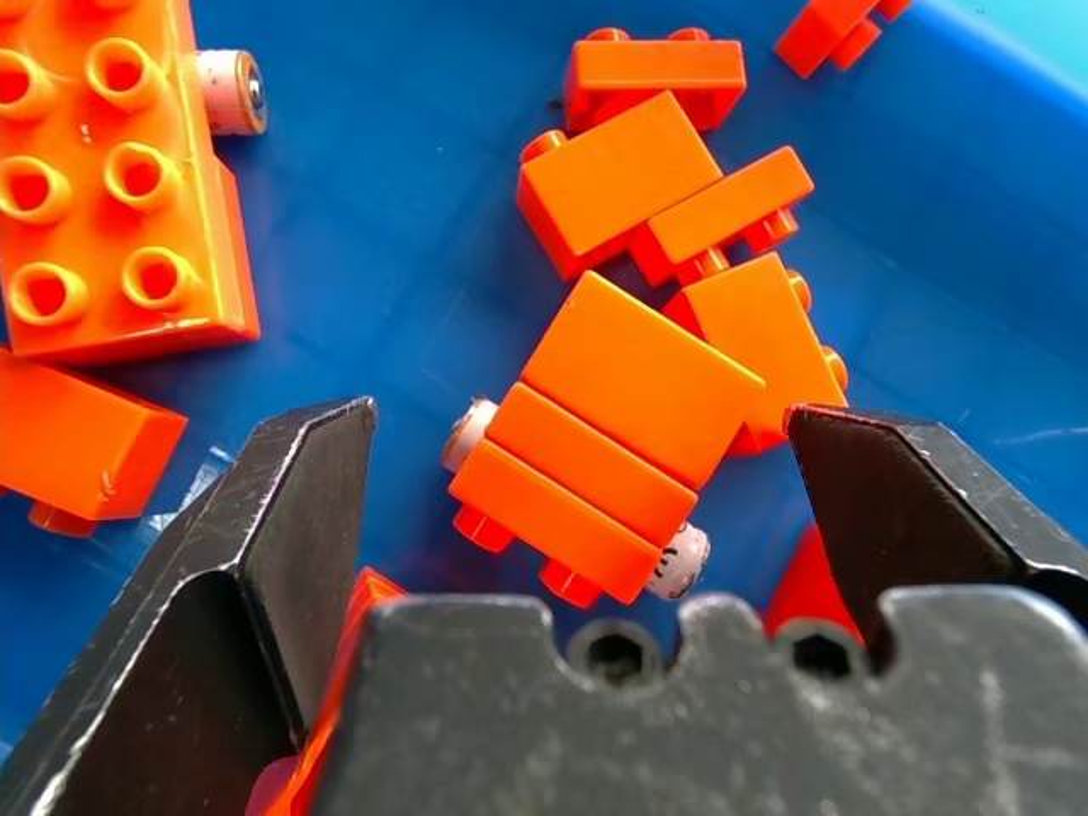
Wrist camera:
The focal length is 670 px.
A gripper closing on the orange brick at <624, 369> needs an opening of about 20 mm.
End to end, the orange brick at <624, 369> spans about 32 mm.
